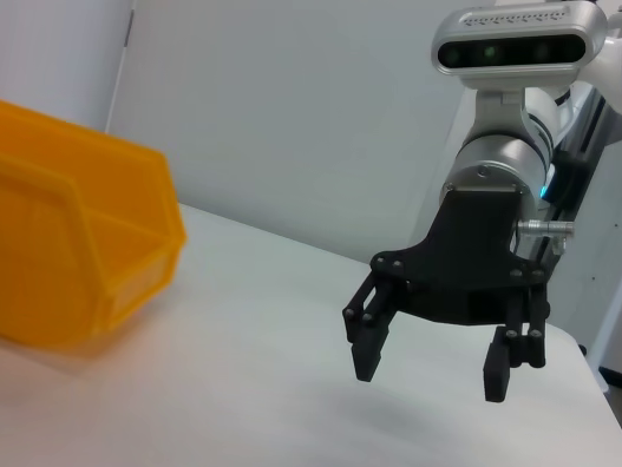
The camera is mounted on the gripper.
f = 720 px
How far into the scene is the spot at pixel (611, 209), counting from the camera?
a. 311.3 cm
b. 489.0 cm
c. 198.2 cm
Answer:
c.
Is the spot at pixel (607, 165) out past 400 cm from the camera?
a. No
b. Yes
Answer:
a.
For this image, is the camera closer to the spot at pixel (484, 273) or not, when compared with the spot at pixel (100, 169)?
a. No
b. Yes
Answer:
b.
